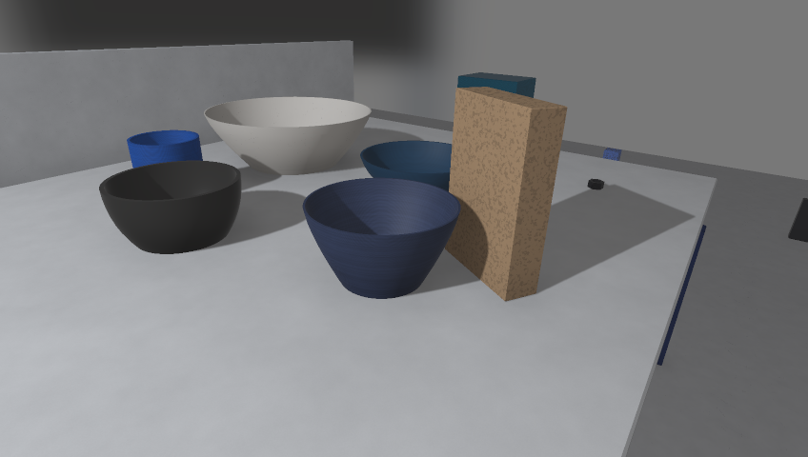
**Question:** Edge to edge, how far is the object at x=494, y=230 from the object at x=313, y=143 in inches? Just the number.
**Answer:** 10

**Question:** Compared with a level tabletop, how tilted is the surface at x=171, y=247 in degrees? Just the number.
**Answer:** 61

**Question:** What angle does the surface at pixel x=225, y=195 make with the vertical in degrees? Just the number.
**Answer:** 3

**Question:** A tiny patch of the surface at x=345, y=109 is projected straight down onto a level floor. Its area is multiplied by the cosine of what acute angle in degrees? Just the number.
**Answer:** 64

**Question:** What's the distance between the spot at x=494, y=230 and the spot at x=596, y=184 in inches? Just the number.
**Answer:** 14

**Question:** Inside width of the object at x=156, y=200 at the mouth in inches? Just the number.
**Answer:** 5

